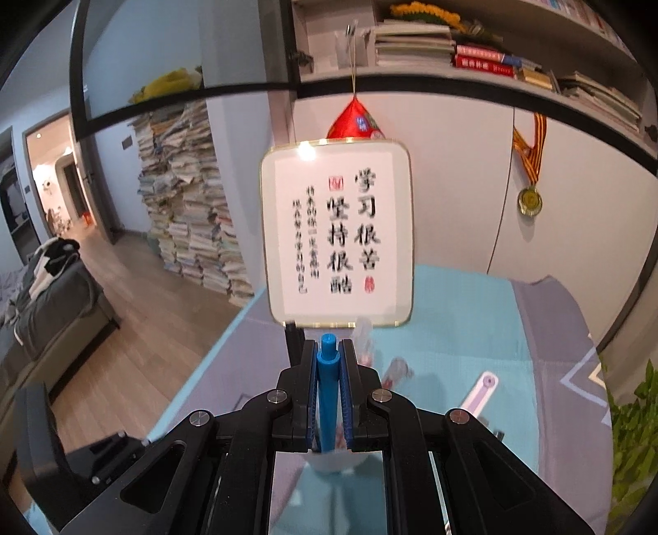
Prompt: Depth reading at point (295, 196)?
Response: 306 mm

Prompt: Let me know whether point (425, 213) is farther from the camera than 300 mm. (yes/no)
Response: yes

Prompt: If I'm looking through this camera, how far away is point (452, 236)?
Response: 556 mm

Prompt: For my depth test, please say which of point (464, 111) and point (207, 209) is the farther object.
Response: point (207, 209)

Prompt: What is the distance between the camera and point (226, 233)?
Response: 983 mm

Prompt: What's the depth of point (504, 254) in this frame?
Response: 512 mm

